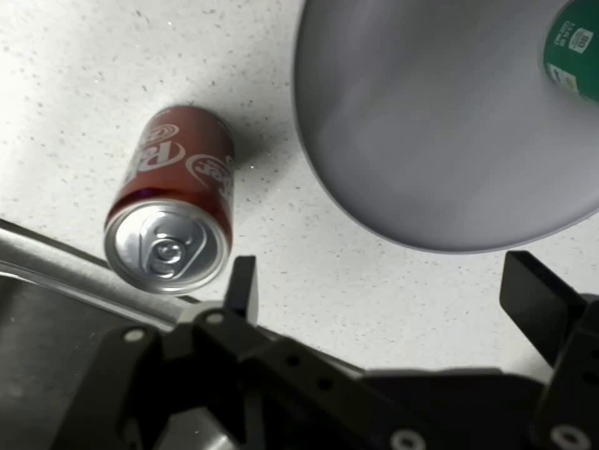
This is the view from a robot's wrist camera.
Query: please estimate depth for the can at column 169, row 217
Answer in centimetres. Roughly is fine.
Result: Somewhere near 19 centimetres.
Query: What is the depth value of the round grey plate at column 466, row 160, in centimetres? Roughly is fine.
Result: Depth: 31 centimetres.
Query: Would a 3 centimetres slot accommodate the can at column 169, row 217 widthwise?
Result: Nope
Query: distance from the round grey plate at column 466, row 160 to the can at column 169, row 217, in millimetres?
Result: About 208 millimetres, straight-line.
